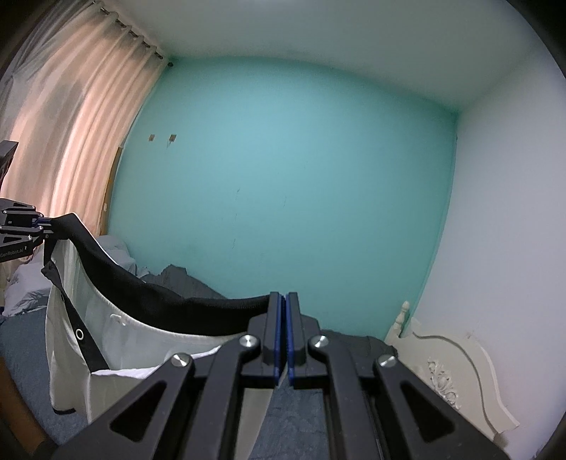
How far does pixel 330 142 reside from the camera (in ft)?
4.516

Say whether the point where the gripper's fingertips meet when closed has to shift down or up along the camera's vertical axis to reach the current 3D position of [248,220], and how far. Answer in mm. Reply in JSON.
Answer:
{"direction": "up", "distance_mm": 179}

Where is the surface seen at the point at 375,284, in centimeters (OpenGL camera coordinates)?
(61.8, -28.6, -134.2)

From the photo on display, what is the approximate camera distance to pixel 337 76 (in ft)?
4.453

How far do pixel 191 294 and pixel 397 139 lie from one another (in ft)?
6.006

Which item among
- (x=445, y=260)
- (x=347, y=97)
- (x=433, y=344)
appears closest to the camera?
(x=433, y=344)

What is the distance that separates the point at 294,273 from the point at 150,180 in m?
1.427

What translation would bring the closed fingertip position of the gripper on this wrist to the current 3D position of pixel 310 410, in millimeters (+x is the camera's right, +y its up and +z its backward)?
(147, -853, -760)

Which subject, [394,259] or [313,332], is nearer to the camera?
[313,332]

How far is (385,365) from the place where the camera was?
0.211ft

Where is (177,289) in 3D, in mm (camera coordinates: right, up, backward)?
(-716, -328, -1346)

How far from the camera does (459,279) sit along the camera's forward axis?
3.004 ft

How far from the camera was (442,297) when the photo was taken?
1.024 m

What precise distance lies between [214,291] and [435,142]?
2031 millimetres

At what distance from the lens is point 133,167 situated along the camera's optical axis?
1.608 metres

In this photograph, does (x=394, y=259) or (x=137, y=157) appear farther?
(x=137, y=157)

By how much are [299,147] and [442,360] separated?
1.570 metres

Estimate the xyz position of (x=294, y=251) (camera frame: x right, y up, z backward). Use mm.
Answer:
(78, -64, -1427)

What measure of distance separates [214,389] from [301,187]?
4.664 feet

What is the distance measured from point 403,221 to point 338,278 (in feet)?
1.928

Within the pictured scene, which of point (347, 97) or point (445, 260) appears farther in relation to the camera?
point (347, 97)

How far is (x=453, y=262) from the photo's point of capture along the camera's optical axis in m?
1.026

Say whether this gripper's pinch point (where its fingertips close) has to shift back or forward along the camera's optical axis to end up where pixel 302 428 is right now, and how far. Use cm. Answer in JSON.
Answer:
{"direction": "forward", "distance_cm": 62.0}

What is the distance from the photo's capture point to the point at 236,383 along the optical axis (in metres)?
0.060

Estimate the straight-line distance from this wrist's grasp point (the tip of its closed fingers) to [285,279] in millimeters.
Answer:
1337

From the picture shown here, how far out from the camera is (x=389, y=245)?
4.323 ft

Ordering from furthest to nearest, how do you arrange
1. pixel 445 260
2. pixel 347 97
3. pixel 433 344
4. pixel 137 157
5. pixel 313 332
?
pixel 137 157 → pixel 347 97 → pixel 445 260 → pixel 433 344 → pixel 313 332
